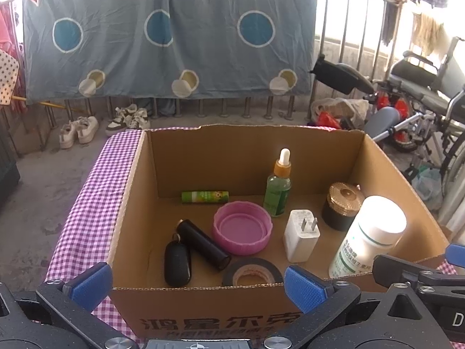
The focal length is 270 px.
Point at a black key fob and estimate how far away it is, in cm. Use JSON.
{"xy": [176, 254], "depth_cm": 28.3}
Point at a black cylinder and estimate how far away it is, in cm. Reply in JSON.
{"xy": [192, 236], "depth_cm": 29.4}
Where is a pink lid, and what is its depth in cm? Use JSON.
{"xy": [242, 224], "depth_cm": 31.6}
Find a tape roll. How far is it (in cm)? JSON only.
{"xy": [246, 267], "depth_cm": 27.5}
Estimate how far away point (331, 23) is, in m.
1.147
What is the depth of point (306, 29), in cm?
115.5
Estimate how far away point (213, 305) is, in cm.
18.0
